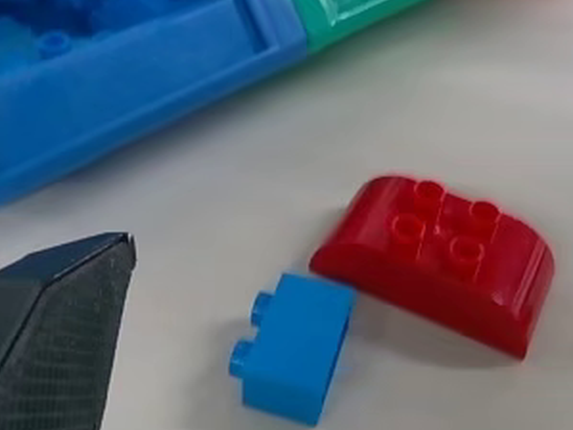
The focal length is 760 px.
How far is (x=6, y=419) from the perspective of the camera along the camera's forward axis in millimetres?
67

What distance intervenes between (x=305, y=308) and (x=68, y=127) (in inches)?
3.05

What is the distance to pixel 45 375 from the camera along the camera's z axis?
7.4cm

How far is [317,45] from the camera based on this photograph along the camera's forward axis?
0.818 ft

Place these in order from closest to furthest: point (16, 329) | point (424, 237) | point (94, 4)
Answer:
point (16, 329) → point (424, 237) → point (94, 4)

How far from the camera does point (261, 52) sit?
0.23 metres

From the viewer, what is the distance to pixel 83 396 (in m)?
0.09

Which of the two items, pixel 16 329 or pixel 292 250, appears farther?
pixel 292 250

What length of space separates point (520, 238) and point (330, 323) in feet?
0.20

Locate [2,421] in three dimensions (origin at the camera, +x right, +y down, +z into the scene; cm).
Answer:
(-2.4, 1.8, 6.6)

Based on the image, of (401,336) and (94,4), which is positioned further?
(94,4)

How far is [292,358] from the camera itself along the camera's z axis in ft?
0.59

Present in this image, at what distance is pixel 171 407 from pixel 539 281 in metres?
0.10

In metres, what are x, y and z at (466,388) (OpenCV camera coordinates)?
(0.046, 0.044, 0.189)

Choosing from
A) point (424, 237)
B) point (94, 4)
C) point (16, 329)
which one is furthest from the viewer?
point (94, 4)

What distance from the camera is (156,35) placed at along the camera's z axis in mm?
215

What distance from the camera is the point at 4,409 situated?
0.218 feet

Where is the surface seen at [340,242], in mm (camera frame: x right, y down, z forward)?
(15, 8, 205)

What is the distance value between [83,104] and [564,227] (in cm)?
14.6

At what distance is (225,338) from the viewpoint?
0.20 m
